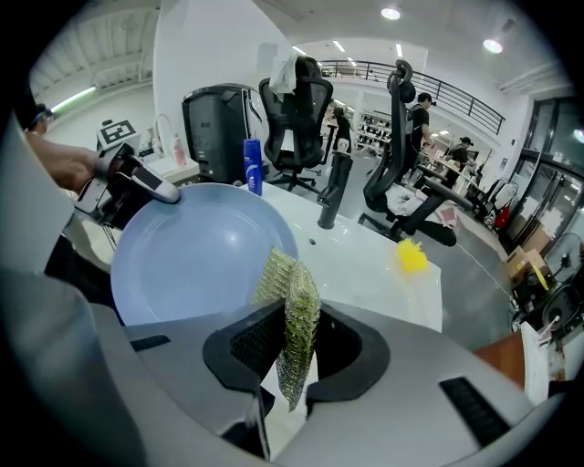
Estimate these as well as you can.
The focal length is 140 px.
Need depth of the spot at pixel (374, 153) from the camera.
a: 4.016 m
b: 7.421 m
a: 4.016 m
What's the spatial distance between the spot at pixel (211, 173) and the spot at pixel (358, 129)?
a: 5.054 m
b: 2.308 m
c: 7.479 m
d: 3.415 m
a: 5.054 m
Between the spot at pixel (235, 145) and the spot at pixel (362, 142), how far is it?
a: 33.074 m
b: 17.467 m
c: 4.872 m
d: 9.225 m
c: 4.872 m
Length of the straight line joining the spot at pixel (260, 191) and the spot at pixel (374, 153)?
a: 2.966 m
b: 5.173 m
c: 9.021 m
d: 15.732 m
b: 5.173 m
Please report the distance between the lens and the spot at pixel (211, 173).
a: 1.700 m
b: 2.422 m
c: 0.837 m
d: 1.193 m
d: 1.193 m
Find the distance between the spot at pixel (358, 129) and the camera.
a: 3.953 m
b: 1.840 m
a: 3.953 m
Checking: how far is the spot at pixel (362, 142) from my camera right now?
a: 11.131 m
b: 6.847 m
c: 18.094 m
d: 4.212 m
d: 4.212 m
